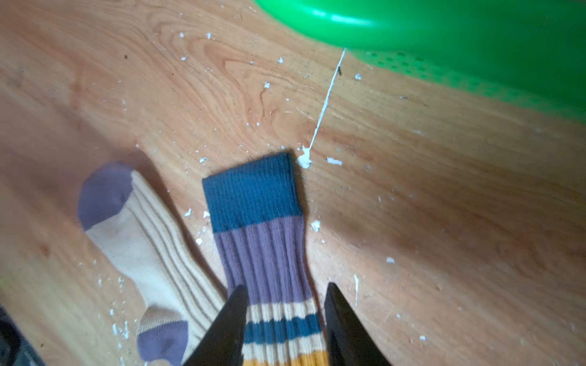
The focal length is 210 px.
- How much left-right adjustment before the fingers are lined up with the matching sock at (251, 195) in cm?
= 2.7 to the left
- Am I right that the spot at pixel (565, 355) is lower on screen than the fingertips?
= yes
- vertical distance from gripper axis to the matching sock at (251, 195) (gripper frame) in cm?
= 1.0 up
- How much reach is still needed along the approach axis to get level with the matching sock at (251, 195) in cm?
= 6.8
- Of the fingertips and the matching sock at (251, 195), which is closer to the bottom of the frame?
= the fingertips
